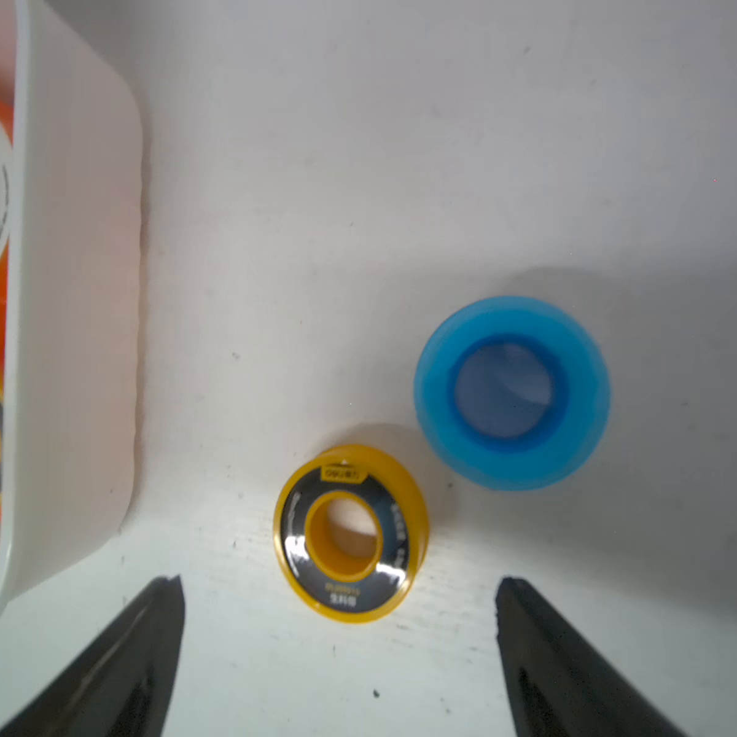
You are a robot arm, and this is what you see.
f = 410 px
For a 9 centimetres opening, is the yellow sealing tape spool seen at (x=353, y=587) narrow enough? Yes or no?
=> Yes
Let me know the depth of the yellow sealing tape spool seen at (x=353, y=587). I need it in cm.
=> 14.4
